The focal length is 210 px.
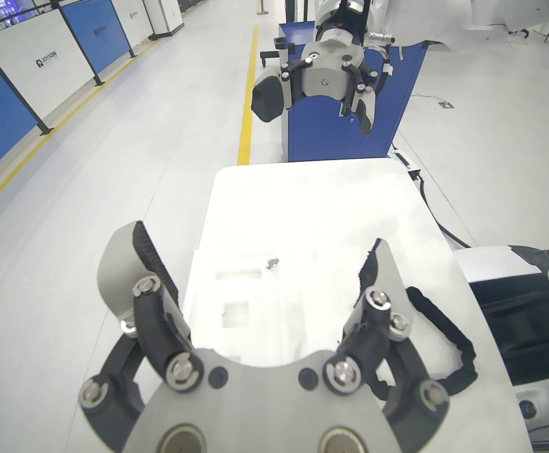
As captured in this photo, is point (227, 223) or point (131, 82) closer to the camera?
point (227, 223)

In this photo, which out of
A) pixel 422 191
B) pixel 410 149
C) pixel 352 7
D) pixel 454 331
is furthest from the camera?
pixel 410 149

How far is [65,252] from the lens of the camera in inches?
49.44

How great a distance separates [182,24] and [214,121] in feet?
16.060

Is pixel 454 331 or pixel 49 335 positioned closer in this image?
pixel 454 331

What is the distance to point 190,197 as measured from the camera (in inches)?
57.78

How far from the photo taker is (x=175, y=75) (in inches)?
115.44

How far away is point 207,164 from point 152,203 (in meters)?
0.520

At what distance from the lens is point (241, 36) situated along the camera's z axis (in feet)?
12.796

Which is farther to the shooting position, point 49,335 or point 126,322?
point 49,335

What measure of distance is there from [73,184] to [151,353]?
2352 millimetres

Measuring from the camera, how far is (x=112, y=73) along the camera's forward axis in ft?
10.865

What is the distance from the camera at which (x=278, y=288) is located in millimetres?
423

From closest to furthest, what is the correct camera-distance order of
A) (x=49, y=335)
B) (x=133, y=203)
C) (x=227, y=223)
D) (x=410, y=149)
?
(x=227, y=223), (x=49, y=335), (x=133, y=203), (x=410, y=149)

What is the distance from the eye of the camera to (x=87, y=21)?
2.682 meters

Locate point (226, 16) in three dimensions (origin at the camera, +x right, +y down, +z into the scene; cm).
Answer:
(-121.4, -535.6, 507.7)

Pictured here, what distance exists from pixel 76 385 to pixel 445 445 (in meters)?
1.342

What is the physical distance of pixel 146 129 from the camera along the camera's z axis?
2.080m

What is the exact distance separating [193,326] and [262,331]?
0.129 metres

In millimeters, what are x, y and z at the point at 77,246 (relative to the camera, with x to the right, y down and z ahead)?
(-1291, 131, 1277)

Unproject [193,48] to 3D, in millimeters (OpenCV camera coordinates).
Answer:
(-1476, -3259, 3680)

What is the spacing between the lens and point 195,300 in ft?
1.343

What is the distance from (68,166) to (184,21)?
18.748 ft
